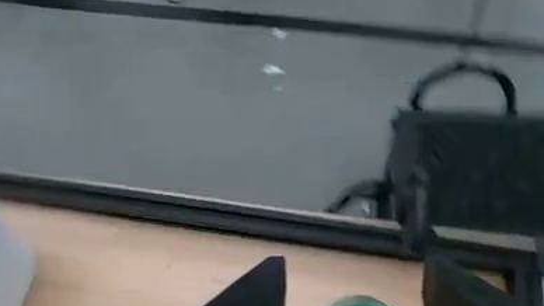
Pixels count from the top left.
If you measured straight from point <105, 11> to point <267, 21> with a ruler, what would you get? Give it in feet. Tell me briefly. My estimate is 2.0 feet.
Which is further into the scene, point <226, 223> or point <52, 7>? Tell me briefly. Point <52, 7> is the farther one.
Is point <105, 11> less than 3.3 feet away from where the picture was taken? no
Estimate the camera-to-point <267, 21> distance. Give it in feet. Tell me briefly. I'd estimate 5.6 feet.
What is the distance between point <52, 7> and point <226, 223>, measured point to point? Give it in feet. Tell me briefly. The distance is about 5.9 feet.
